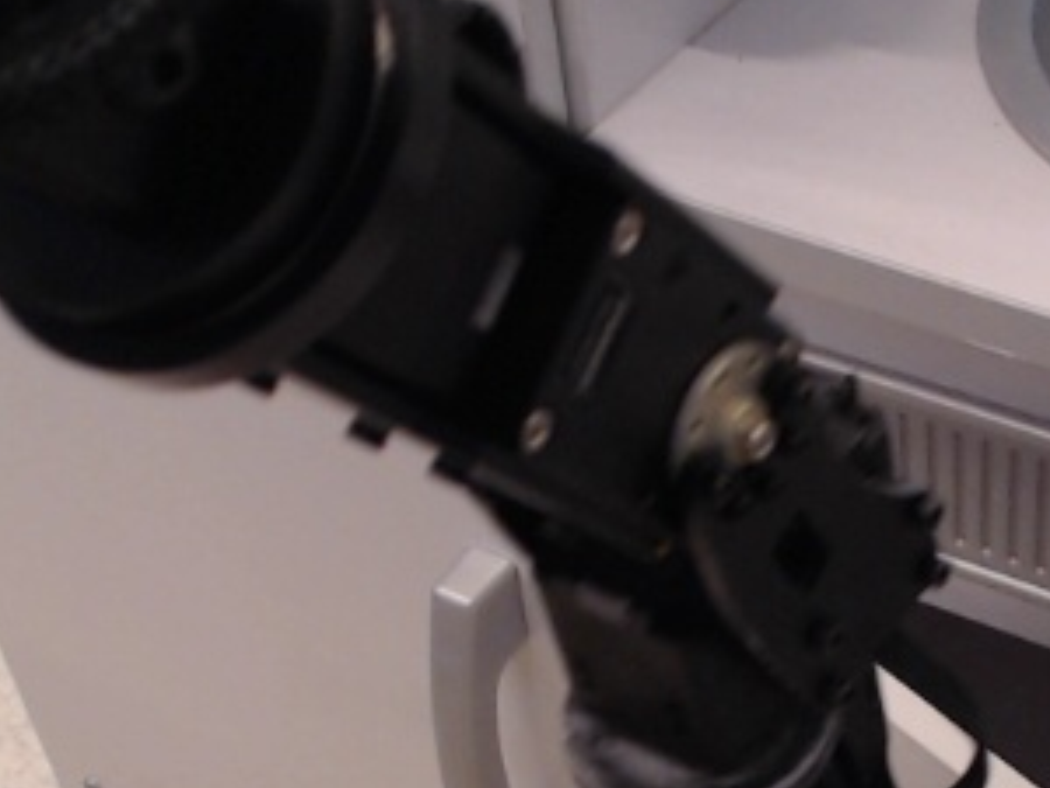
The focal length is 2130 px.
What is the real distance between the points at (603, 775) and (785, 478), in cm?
6.2
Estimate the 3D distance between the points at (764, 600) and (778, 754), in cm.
3.9
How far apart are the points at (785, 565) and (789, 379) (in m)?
0.038
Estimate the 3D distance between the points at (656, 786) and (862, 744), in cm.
5.4
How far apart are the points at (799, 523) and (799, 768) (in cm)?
4.2
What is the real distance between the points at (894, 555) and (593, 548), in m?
0.040
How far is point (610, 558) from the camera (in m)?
0.276
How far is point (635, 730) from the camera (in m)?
0.294
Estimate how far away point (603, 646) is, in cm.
28.2
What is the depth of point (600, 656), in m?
0.285
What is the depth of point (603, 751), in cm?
30.0
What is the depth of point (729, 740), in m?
0.285
